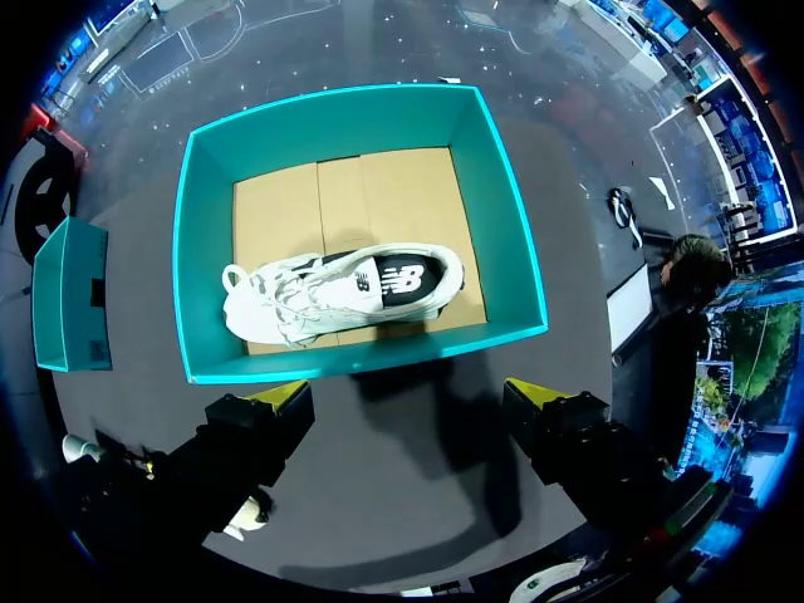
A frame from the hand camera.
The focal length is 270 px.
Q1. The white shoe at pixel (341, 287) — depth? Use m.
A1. 0.262 m or so.

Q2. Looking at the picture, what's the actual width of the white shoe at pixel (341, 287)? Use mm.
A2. About 77 mm.

